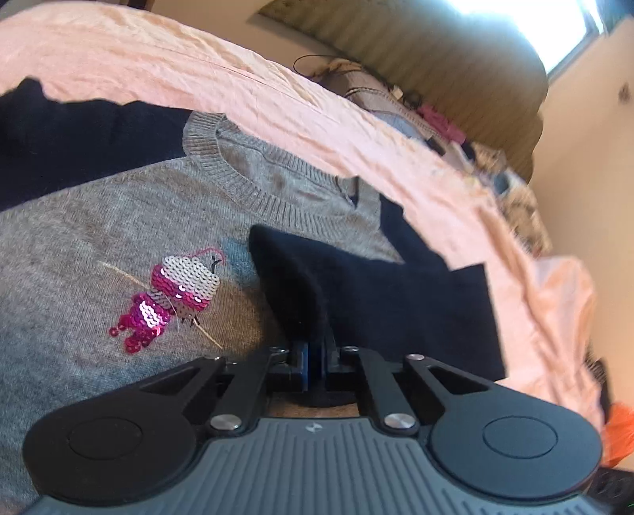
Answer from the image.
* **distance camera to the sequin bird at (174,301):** 5.4 inches
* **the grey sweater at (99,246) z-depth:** 4.9 inches
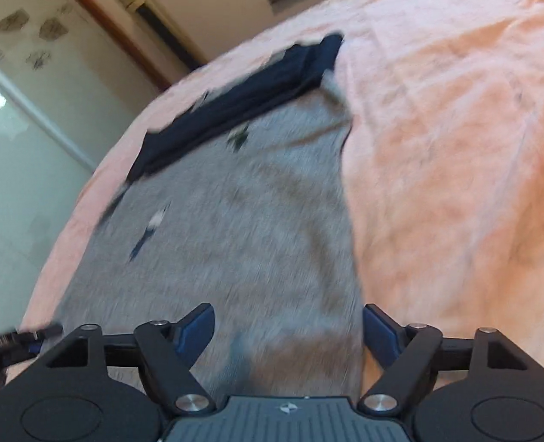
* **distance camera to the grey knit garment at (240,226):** 10.3 inches
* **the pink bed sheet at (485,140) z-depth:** 6.6 inches
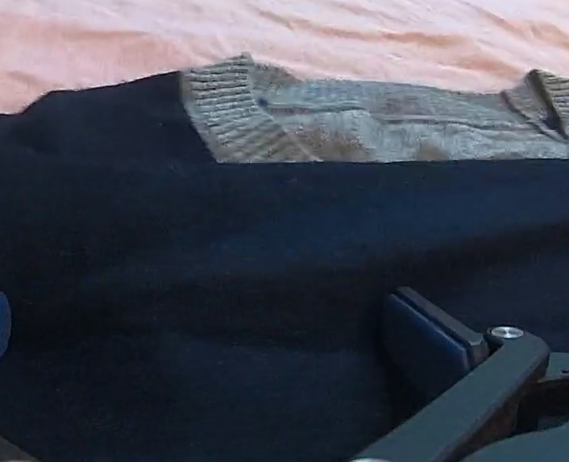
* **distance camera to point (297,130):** 8.6 inches
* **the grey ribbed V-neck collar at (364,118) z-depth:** 9.2 inches
